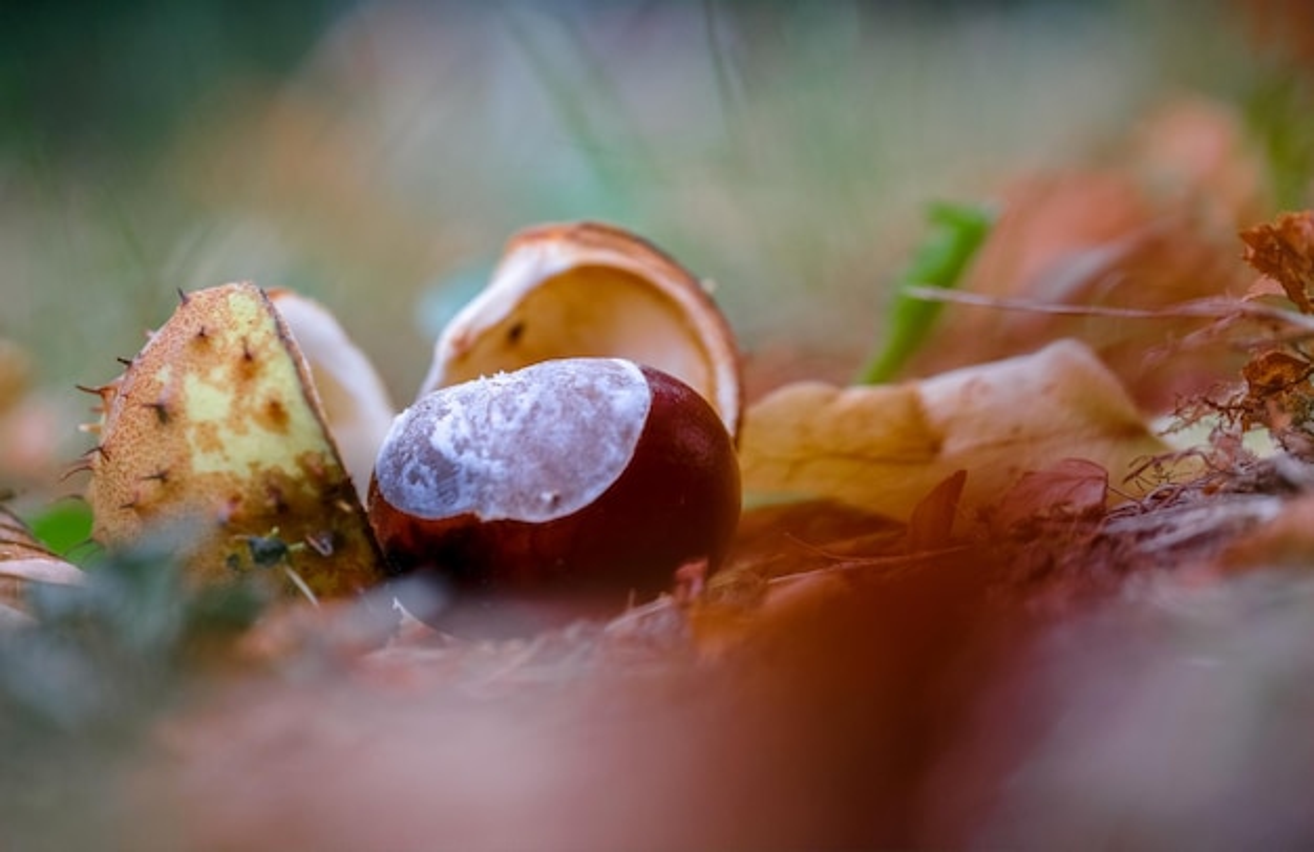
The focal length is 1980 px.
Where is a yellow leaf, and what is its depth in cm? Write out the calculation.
Location: (943, 433)
Edge pixels: (742, 458), (1136, 412)
Apparent span = √((1136 - 742)² + (458 - 412)²) = 397 px
Real span ≈ 4.0 cm
Depth = focal length × real span / apparent span = 1980 × 4.0 / 397 = 19.9 cm
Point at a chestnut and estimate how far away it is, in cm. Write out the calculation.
Location: (553, 494)
Edge pixels: (376, 531), (733, 456)
Apparent span = √((733 - 376)² + (531 - 456)²) = 365 px
Real span ≈ 3.1 cm
Depth = focal length × real span / apparent span = 1980 × 3.1 / 365 = 16.8 cm
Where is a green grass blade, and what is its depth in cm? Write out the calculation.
Location: (933, 273)
Edge pixels: (872, 382), (972, 204)
Apparent span = √((972 - 872)² + (382 - 204)²) = 204 px
Real span ≈ 2.6 cm
Depth = focal length × real span / apparent span = 1980 × 2.6 / 204 = 25.2 cm
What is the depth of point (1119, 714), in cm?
12.4
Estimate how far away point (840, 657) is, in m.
0.128
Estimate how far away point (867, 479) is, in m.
0.201
